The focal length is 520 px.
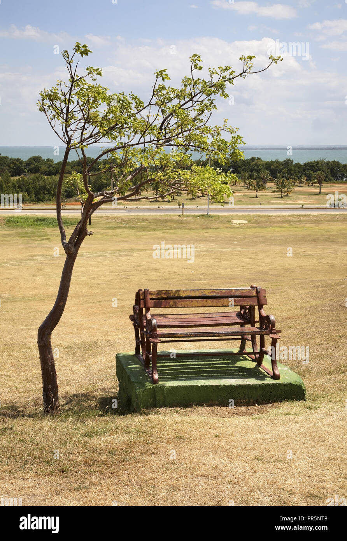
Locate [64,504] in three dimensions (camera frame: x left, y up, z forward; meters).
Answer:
(0.94, -2.02, 4.50)

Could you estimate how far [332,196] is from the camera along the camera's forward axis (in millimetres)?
76688

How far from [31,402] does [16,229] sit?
37184mm

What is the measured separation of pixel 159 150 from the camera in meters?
8.10

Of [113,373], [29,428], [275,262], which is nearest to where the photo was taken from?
[29,428]

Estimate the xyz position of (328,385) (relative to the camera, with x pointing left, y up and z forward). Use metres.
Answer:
(-2.36, -1.75, 7.93)

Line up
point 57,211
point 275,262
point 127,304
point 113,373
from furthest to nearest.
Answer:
1. point 275,262
2. point 127,304
3. point 113,373
4. point 57,211

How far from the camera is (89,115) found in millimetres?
7672

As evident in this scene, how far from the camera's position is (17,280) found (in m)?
23.3

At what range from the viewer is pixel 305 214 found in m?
54.8

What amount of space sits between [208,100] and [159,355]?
4.17 meters

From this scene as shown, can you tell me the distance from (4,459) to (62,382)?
465cm

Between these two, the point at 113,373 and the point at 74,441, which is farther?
the point at 113,373

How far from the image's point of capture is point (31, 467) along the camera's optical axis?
524 centimetres

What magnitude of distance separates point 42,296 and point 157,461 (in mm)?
15137

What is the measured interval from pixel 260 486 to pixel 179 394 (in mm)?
2514

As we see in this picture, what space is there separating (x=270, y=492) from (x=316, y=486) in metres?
0.44

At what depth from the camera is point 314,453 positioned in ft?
17.7

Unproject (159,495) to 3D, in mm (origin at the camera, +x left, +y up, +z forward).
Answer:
(126, -2002, 4633)

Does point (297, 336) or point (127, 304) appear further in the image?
point (127, 304)

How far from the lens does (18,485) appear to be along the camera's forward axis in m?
4.84

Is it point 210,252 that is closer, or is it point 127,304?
point 127,304

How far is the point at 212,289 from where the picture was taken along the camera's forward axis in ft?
27.0
